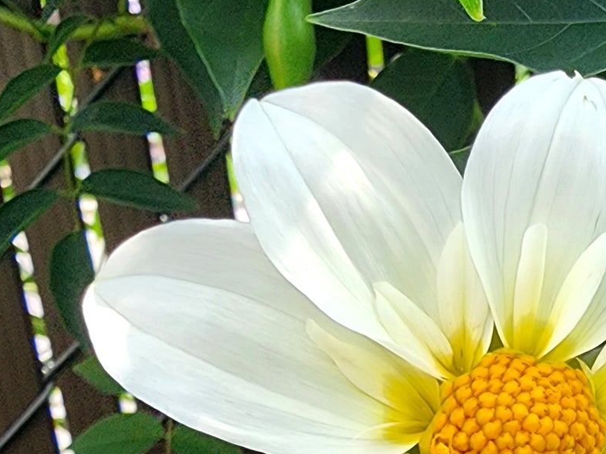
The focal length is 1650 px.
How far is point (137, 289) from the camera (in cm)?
17.9
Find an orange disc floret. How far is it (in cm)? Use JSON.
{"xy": [517, 439], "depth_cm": 19.0}
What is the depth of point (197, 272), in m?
0.182
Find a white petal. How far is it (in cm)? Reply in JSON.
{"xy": [241, 348], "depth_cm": 18.4}
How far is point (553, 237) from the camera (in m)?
0.193
